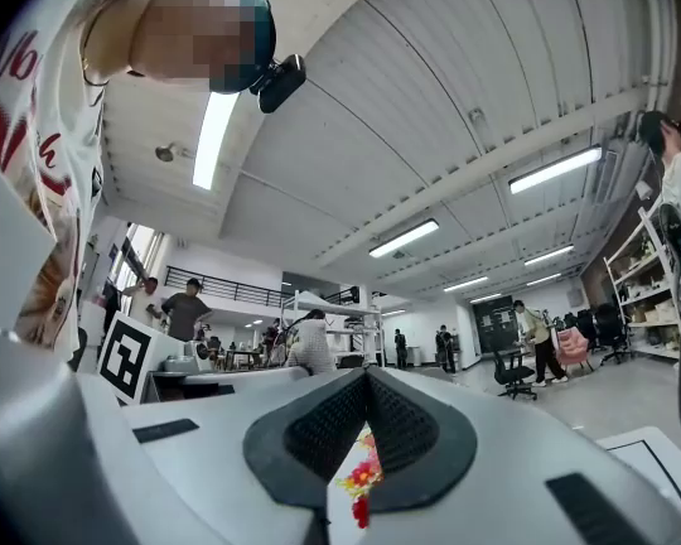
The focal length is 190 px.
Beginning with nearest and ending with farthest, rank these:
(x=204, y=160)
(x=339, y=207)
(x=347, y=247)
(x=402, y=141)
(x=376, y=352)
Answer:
1. (x=204, y=160)
2. (x=402, y=141)
3. (x=339, y=207)
4. (x=347, y=247)
5. (x=376, y=352)

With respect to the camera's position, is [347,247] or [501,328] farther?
[501,328]

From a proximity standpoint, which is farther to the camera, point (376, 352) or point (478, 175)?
point (376, 352)

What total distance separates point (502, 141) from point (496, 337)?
17.172ft

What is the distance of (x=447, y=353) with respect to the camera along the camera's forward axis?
14.504 feet

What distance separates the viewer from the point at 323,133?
1633 mm

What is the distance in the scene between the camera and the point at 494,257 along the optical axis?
392.0 cm

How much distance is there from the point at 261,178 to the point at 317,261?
7.219ft

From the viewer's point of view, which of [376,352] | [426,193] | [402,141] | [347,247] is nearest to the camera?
[402,141]

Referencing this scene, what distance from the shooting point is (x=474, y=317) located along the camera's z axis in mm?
4809

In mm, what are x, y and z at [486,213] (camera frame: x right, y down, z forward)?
(2378, -994, 2525)

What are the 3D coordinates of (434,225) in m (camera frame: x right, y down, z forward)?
(1.233, -0.637, 2.287)

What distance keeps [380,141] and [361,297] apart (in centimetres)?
372.9

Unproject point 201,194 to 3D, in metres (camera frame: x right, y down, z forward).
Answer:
(-1.979, -1.072, 2.318)

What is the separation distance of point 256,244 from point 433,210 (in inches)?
125.79

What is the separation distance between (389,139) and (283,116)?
3.426 ft

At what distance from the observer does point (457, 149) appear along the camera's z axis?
1.623m

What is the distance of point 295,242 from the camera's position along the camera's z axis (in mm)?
3564

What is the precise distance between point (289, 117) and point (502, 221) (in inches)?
141.88

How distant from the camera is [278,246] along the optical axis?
3.675 m

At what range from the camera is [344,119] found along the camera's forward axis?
1.491 m

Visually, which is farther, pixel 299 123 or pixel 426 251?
pixel 426 251

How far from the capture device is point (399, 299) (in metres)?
4.933
